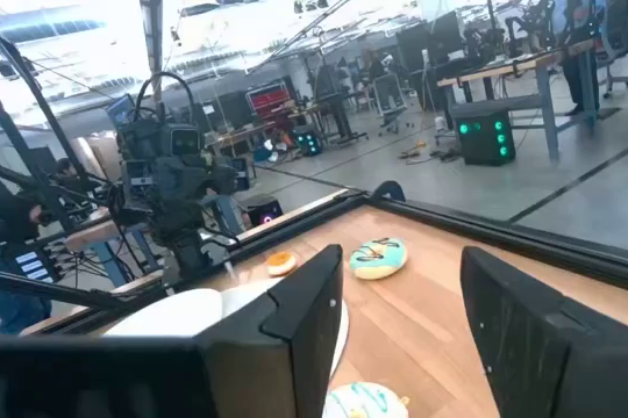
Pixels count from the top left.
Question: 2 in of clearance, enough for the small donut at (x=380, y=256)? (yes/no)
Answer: No.

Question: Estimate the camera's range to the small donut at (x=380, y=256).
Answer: 52.3 cm.

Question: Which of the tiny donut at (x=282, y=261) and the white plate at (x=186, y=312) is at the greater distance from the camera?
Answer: The tiny donut.

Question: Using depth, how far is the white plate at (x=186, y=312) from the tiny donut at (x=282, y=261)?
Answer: 17.6 cm.

